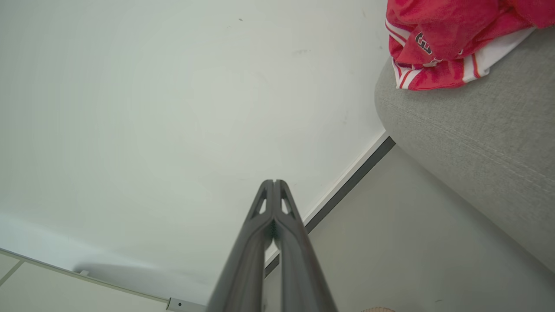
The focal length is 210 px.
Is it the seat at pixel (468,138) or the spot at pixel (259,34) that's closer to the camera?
seat at pixel (468,138)
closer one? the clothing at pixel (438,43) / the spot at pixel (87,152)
clothing at pixel (438,43)
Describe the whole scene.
The camera is tilted, so a large white wall fills much of the view and meets a pale floor along a dark strip. A grey fabric-covered piece of furniture is on the right, with a crumpled red and white cloth item on top. Grey gripper fingers reach in from the bottom, and a small part of a tan, rounded object shows at the bottom edge.
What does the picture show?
A tilted view past a grey gripper shows a plain white wall, a pale floor and a grey upholstered piece of furniture with red and white fabric on it.
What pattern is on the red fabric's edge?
Red and white stripes
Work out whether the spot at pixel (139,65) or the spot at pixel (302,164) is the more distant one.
spot at pixel (302,164)
